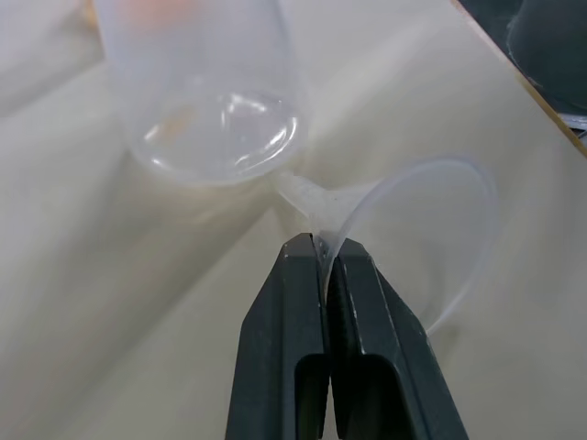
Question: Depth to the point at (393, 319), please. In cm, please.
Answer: I'd say 6.4 centimeters.

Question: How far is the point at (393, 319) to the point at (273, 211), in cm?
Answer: 9.2 centimeters

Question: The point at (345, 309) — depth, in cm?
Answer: I'd estimate 6.5 centimeters.

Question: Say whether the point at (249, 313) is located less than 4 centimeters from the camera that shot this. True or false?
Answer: false

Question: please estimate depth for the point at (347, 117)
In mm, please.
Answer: The camera is 184 millimeters from the point at (347, 117).

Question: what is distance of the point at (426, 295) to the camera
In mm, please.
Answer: Roughly 115 millimeters.

